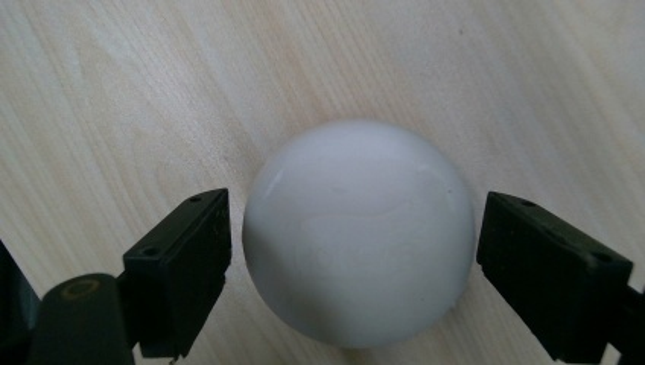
Query: Is the spot at pixel (134, 306) less than 10 cm away from where the picture was taken? True or false?
Result: true
Query: How much extra distance from the camera does the spot at pixel (25, 60) have compared with the spot at pixel (347, 250)?
Result: 4.4 cm
Query: What's the z-distance of the spot at pixel (35, 114) from the camera?
Result: 12.2 cm
Query: how far away is the spot at pixel (263, 82) from the camera in this shot
Result: 11.8 cm
Query: depth of the spot at pixel (257, 143)
Result: 12.1 cm
Query: I want to know how far the spot at pixel (297, 130) is from the camera.
Result: 12.0 cm
